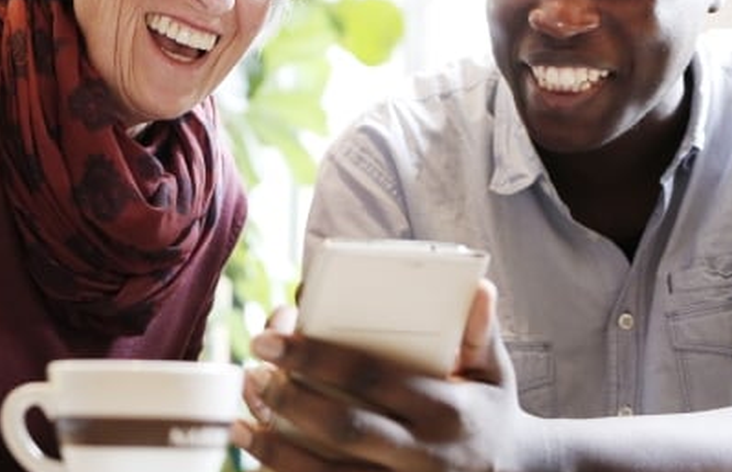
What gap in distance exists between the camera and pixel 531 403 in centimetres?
149

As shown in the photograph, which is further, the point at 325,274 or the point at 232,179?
the point at 232,179

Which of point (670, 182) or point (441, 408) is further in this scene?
point (670, 182)

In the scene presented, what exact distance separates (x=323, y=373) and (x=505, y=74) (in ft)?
2.30

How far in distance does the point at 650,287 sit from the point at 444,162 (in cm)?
24

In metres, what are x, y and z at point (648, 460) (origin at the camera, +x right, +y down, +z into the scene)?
(0.18, 0.14, 0.95)

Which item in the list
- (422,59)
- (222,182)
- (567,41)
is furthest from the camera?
(422,59)

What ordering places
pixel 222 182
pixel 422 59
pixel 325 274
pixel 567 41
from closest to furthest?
pixel 325 274 < pixel 567 41 < pixel 222 182 < pixel 422 59

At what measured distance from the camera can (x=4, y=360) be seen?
1.39 m

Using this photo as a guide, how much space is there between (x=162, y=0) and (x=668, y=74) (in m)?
0.50

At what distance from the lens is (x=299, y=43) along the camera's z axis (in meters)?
2.69

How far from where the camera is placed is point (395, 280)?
2.49 feet

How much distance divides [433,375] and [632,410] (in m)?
0.66

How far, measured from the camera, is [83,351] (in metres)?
1.46

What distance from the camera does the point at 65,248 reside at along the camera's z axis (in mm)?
1416

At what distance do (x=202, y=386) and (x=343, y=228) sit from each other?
76 centimetres

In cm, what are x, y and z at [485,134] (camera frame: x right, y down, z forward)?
(12, -11, 156)

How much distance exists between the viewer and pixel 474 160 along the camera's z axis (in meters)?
1.55

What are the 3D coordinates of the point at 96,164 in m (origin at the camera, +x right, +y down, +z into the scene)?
(-0.26, -0.07, 1.45)

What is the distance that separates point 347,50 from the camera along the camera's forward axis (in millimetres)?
2672

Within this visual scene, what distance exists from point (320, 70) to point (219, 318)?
58 cm

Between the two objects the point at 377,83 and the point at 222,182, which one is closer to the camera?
the point at 222,182

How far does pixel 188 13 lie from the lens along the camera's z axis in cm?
147
